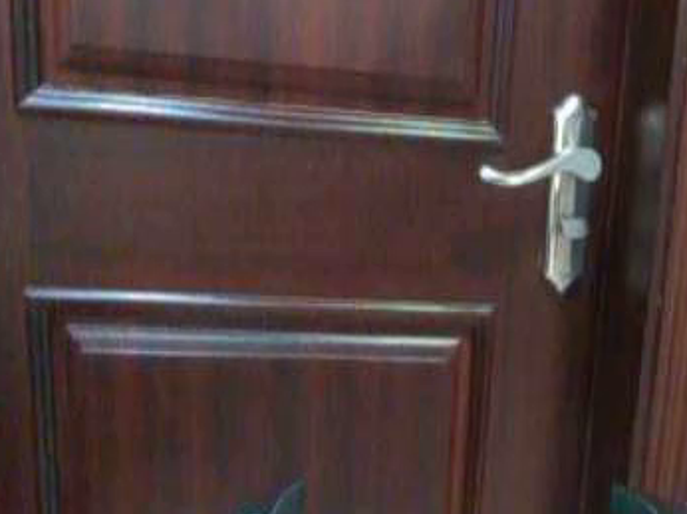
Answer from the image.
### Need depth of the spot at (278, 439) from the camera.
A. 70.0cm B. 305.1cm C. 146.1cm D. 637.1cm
A

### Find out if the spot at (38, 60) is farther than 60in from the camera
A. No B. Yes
A

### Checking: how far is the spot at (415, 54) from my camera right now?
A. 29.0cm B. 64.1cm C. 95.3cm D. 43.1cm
B

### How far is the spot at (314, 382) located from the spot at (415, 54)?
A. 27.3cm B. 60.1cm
A

